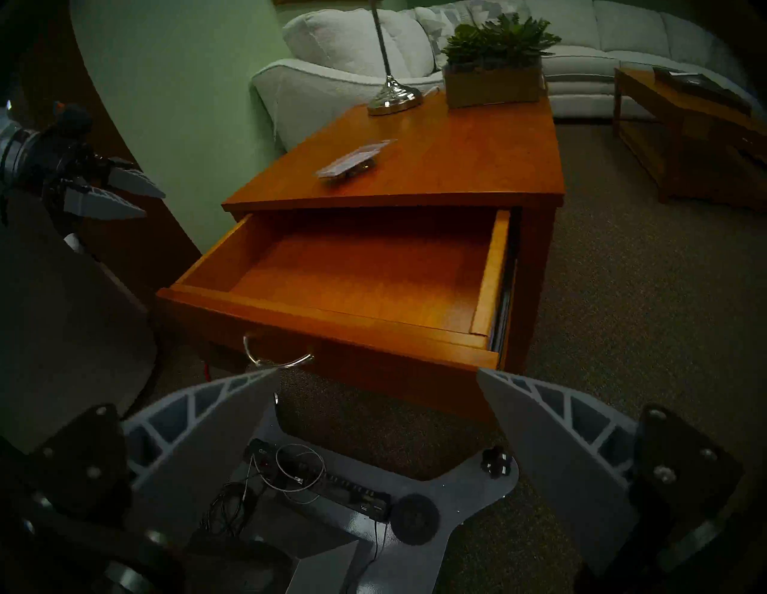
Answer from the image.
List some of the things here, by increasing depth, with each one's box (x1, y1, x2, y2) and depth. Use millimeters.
- wooden coffee table: [158, 93, 564, 421]; 448 mm
- green potted plant: [443, 13, 561, 108]; 501 mm
- silver table lamp: [368, 0, 423, 116]; 687 mm
- patterned throw pillow: [414, 2, 473, 69]; 1607 mm

